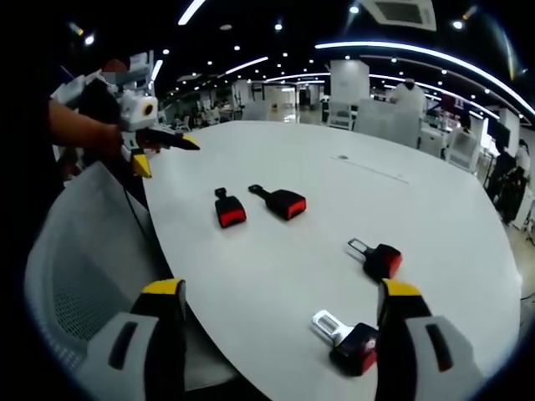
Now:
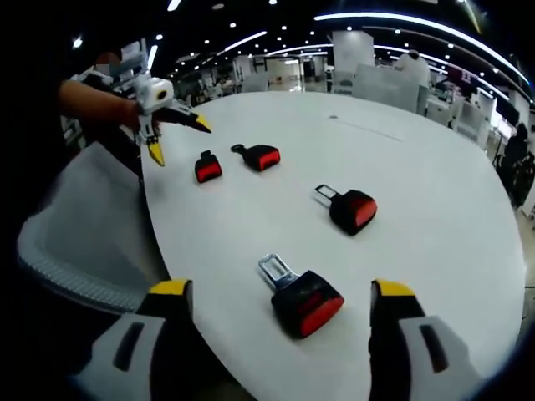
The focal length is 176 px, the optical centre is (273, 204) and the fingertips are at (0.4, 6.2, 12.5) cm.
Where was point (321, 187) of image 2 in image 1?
[353, 241]
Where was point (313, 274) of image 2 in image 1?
[364, 326]
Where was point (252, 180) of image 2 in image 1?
[279, 228]
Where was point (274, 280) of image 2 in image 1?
[330, 335]
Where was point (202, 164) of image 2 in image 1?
[224, 208]
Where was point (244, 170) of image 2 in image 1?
[268, 216]
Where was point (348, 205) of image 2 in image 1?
[381, 260]
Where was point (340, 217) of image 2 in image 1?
[373, 271]
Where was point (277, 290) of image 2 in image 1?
[334, 344]
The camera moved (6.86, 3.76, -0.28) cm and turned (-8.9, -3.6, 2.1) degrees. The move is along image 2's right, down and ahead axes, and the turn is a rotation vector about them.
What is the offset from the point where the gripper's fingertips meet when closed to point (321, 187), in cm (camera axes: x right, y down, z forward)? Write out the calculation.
Match in image 1: (353, 241)
Lens distortion: too large to triangulate
Estimated depth ≈ 24.5 cm
Right of the camera ≈ 6.9 cm
Down from the camera ≈ -2.4 cm
Offset = (right, down, depth) - fingertips = (6.9, -2.4, 24.5) - (0.4, 6.2, 12.5) = (6.5, -8.6, 12.0) cm
Between the fingers? no
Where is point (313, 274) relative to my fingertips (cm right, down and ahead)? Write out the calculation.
Match in image 1: (364, 326)
Lens distortion: too large to triangulate
Estimated depth ≈ 13.9 cm
Right of the camera ≈ 3.4 cm
Down from the camera ≈ 5.9 cm
Offset = (right, down, depth) - fingertips = (3.4, 5.9, 13.9) - (0.4, 6.2, 12.5) = (3.0, -0.3, 1.4) cm
Between the fingers? maybe
